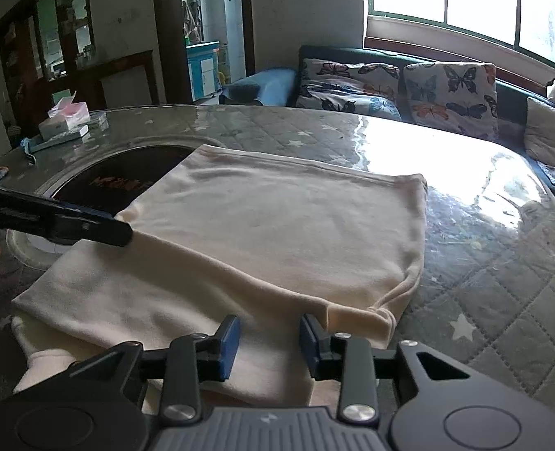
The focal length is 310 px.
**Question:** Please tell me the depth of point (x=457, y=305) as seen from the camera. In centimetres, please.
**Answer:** 18.8 centimetres from the camera.

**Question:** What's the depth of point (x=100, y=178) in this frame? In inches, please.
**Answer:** 14.8 inches.

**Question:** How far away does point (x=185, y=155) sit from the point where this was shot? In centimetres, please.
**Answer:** The depth is 40.8 centimetres.

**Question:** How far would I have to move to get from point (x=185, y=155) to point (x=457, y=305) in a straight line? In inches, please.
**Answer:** Straight line: 14.7 inches.

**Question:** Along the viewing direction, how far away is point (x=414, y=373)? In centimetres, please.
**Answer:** 6.7 centimetres or so.

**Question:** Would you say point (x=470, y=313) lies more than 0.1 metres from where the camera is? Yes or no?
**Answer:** Yes

